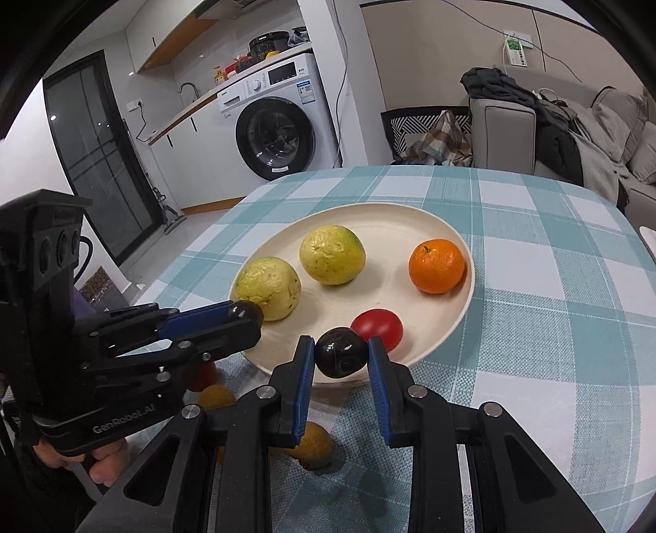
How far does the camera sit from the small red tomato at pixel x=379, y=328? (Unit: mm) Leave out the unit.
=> 140
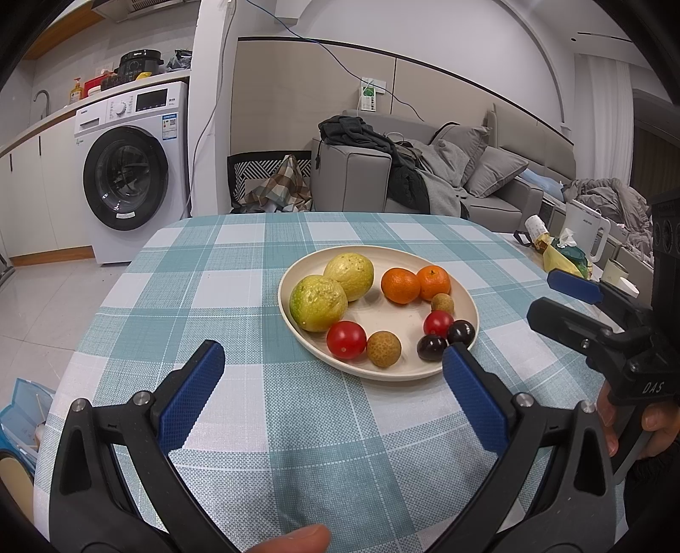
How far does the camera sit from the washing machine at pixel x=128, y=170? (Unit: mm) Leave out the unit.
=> 945
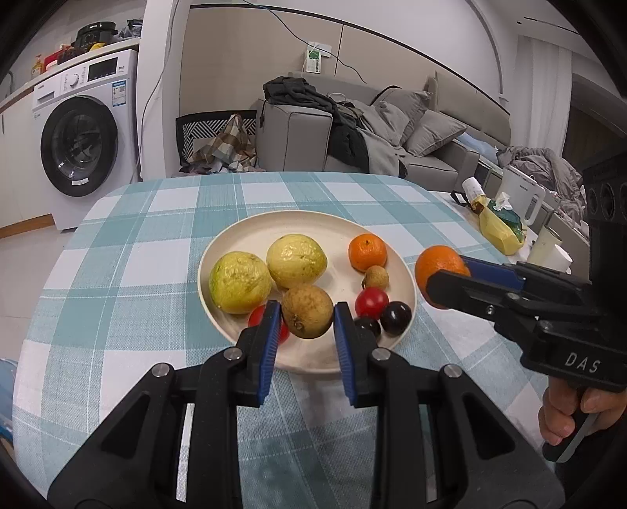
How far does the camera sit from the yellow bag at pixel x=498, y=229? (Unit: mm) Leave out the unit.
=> 494
